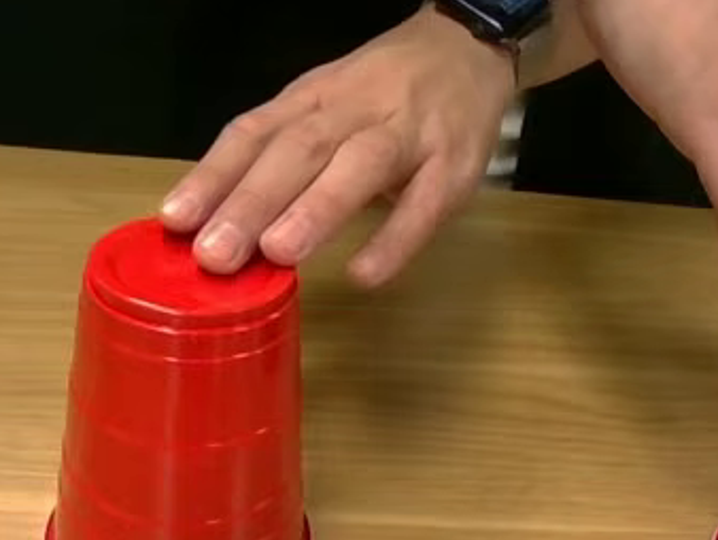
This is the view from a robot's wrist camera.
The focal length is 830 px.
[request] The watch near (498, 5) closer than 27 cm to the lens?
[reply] No.
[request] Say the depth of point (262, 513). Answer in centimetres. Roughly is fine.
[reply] Roughly 25 cm.
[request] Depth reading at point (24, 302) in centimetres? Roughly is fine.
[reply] Roughly 41 cm.
